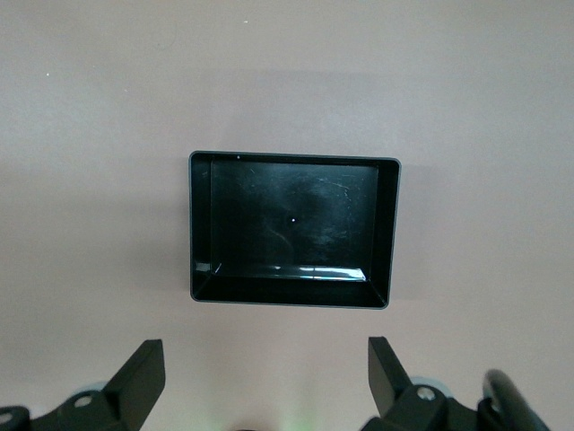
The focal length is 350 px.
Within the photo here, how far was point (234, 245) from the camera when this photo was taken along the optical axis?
638mm

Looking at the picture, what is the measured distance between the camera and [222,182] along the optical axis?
0.618 metres

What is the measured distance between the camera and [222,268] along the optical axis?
645mm

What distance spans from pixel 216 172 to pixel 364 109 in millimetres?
282

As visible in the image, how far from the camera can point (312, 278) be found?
63.8cm

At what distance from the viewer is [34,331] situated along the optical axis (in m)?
0.690

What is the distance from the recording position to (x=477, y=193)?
0.622m

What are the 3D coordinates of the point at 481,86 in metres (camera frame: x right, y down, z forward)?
(0.330, -0.224, 0.591)

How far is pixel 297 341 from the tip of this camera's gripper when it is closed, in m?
0.546

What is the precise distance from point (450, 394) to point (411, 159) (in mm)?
476

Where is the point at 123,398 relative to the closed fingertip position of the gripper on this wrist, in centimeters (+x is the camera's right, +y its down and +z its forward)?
(-4.4, 0.0, -5.0)

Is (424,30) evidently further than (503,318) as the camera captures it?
No

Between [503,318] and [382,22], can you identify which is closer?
[382,22]

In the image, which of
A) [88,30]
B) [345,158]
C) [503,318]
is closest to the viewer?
[345,158]

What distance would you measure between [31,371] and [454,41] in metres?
1.020

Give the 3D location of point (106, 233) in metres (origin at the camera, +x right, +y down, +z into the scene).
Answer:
(-0.346, 0.030, 0.653)

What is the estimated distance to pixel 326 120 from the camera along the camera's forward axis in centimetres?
60.9

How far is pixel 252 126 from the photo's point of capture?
614 mm

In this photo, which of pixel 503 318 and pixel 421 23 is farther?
pixel 503 318

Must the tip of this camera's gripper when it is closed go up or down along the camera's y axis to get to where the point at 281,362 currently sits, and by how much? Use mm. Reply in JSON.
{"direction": "down", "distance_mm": 228}

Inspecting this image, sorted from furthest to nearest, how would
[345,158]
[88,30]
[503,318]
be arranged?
[503,318] → [88,30] → [345,158]

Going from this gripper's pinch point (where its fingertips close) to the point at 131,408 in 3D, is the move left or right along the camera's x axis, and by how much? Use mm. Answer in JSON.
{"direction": "left", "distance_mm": 44}

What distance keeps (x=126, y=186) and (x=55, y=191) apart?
13.8 cm

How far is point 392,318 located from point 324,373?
0.576 feet

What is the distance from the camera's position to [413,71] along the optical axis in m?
0.591

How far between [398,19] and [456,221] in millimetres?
365

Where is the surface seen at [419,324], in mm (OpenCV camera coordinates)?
(251, 207, 666)
